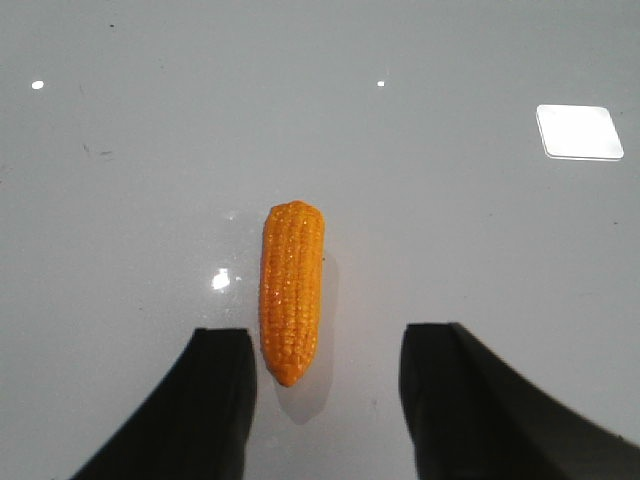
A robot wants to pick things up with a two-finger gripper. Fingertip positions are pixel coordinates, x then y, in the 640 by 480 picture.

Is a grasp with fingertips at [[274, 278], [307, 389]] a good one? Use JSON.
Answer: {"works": false, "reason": "finger_hits_object"}

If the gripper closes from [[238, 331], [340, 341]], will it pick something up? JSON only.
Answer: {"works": true}

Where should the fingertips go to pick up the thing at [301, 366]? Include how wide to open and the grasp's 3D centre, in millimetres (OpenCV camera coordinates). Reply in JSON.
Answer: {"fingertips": [[246, 293], [335, 296]], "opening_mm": 64, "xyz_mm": [-19, 48, 357]}

